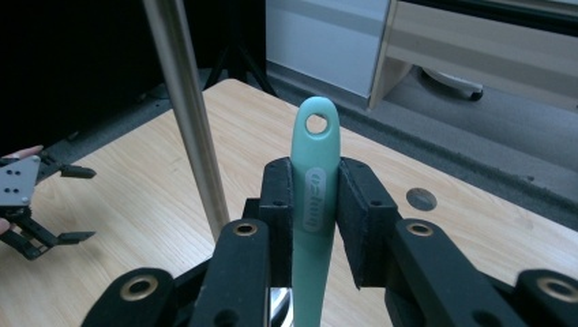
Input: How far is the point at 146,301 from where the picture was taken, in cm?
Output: 5.2 centimeters
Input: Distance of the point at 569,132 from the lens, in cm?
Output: 153.0 centimeters
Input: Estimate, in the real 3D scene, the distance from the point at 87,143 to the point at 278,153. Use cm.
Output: 129.9 centimeters
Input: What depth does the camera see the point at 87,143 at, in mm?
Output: 1444 millimeters
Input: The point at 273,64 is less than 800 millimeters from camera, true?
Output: no
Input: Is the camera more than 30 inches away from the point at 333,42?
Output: yes
